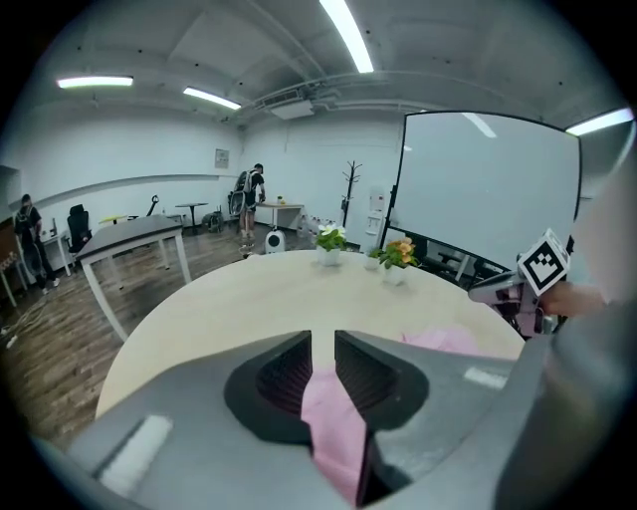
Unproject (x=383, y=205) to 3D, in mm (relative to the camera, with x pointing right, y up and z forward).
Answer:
(1161, 953, 2569)

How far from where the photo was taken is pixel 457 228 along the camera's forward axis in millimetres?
721

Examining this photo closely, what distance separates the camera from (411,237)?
1.18 metres

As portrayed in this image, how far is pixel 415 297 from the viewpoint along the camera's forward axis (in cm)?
40.4

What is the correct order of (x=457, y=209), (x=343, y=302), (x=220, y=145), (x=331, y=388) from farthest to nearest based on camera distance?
(x=220, y=145) > (x=457, y=209) > (x=343, y=302) > (x=331, y=388)

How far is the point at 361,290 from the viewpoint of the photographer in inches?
16.42

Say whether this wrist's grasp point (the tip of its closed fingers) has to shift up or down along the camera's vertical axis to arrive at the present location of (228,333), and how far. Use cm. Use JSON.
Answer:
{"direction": "down", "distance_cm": 8.4}

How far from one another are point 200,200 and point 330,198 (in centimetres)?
349.0

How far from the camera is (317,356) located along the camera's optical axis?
0.22m

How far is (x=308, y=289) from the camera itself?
0.40 metres

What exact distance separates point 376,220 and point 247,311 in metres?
2.81

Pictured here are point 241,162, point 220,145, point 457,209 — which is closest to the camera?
point 457,209

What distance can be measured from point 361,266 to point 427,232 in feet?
2.21

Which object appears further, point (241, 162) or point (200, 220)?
point (241, 162)

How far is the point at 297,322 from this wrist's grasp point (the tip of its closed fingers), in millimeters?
199

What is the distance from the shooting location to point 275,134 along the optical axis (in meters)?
3.25

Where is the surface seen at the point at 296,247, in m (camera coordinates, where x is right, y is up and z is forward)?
(-0.468, 0.189, 2.852)

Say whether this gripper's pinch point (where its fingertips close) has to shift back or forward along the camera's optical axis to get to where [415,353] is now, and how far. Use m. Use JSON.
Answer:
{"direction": "back", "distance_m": 0.046}

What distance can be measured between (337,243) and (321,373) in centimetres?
37.8

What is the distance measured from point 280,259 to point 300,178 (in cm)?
333.3

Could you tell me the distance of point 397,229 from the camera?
106.1 centimetres

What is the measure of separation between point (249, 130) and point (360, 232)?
4.55 m

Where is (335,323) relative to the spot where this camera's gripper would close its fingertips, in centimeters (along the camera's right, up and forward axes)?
(2.4, -8.2, 18.3)

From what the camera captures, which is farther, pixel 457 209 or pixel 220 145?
pixel 220 145

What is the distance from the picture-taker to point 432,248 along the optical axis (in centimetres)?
191.3

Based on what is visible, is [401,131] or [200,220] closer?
[401,131]

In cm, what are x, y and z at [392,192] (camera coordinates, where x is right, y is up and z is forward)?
(54.5, 49.0, 102.3)
